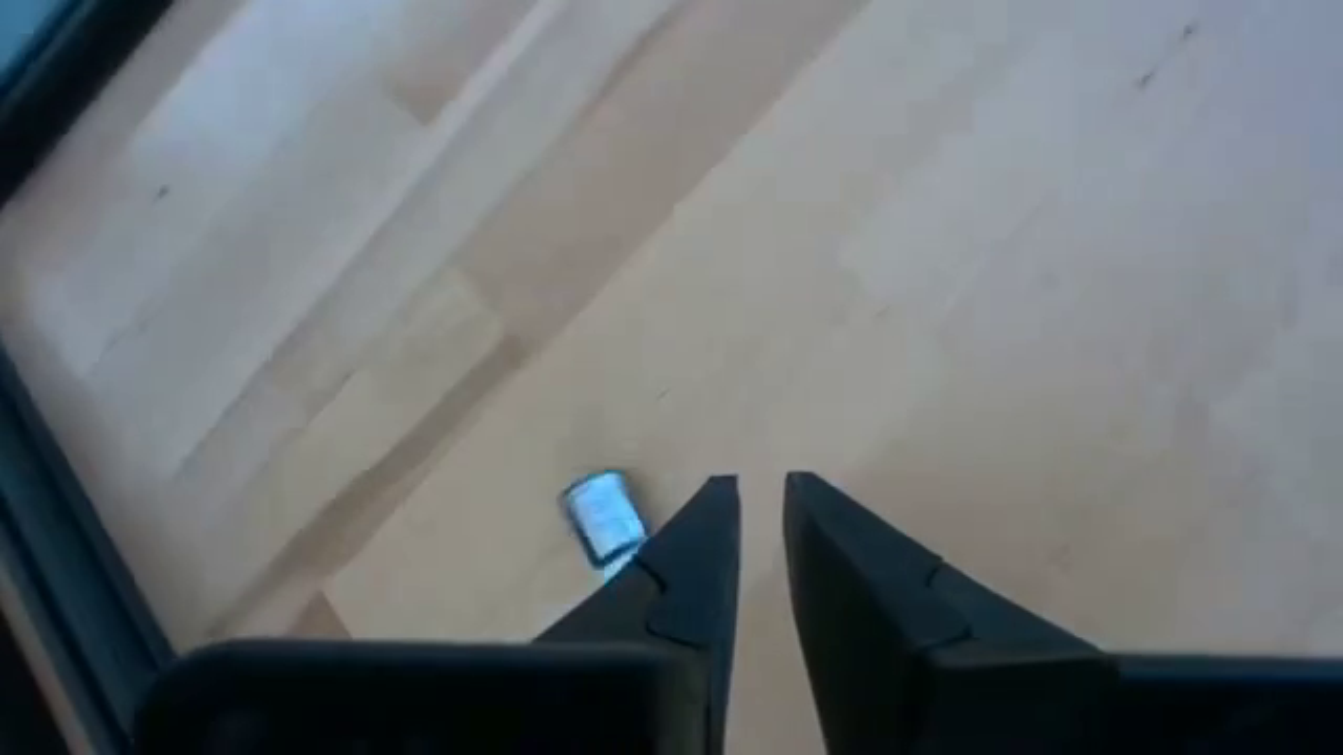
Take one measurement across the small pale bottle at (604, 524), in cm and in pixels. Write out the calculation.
Actual span ≈ 1.8 cm
Edge pixels: (579, 537), (635, 508)
Span in pixels = √((635 - 579)² + (537 - 508)²) = 63 px
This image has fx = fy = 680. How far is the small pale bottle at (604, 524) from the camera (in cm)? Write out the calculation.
Distance from the camera = focal length · actual span / span in pixels = 680 · 1.8 / 63 = 19.4 cm
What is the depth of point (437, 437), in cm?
21.1
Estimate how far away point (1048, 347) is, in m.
0.174
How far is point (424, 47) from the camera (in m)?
0.243
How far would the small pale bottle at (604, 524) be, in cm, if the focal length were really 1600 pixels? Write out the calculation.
Distance from the camera = focal length · actual span / span in pixels = 1600 · 1.8 / 63 = 45.7 cm
